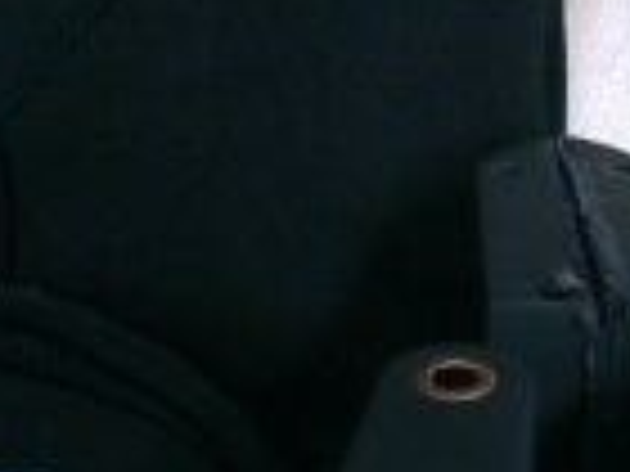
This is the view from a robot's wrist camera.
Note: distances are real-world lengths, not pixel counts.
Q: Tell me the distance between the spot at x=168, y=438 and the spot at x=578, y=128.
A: around 6.6 cm
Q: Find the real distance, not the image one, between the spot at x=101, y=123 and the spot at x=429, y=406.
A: around 5.1 cm
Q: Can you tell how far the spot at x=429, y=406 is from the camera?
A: around 6.9 cm
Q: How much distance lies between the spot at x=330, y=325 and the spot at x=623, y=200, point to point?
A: around 3.2 cm
